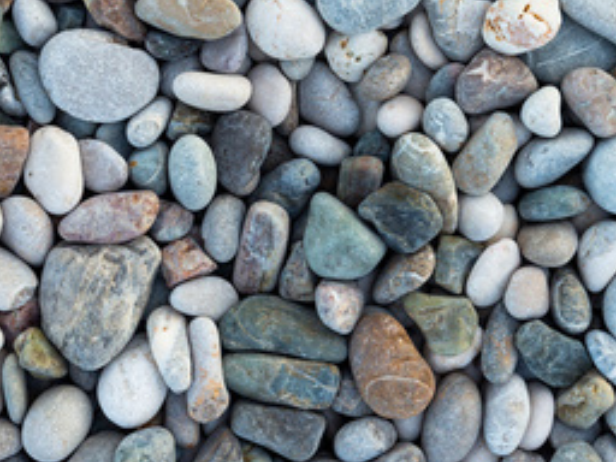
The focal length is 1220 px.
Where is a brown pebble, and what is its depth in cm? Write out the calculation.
Position in the image: (388, 369)
Opposite edges: (364, 316), (410, 417)
Size in the image = sqrt((410 - 364)**2 + (417 - 316)**2) = 111 px
Physical size ~ 4.6 cm
Depth = focal length * physical size / size in the image = 1220 * 4.6 / 111 = 50.6 cm
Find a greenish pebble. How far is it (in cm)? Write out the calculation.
Position in the image: (280, 330)
Opposite edges: (222, 318), (347, 345)
Size in the image = sqrt((347 - 222)**2 + (345 - 318)**2) = 128 px
Physical size ~ 5.4 cm
Depth = focal length * physical size / size in the image = 1220 * 5.4 / 128 = 51.5 cm
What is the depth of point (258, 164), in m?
0.53
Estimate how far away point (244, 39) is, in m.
0.53
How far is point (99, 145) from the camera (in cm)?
52.6
